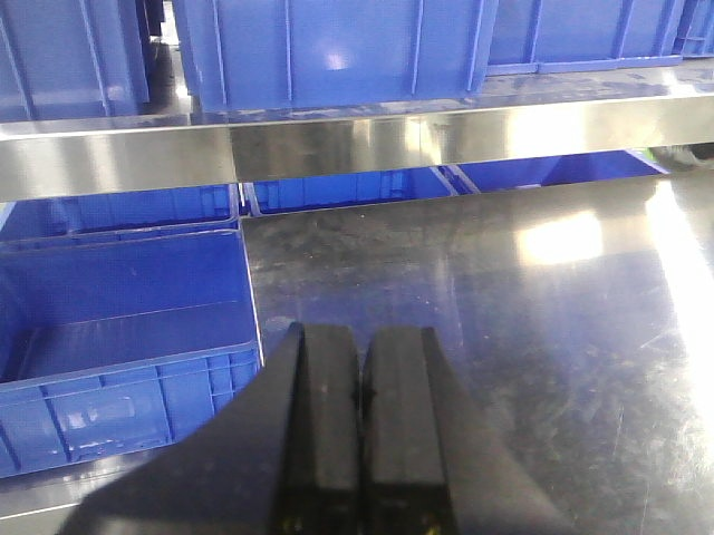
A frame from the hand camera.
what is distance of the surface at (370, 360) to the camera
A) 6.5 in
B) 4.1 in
B
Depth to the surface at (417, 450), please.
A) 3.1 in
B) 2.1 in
A
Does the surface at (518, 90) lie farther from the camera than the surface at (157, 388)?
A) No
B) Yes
A
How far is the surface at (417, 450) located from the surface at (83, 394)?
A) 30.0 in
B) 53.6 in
A
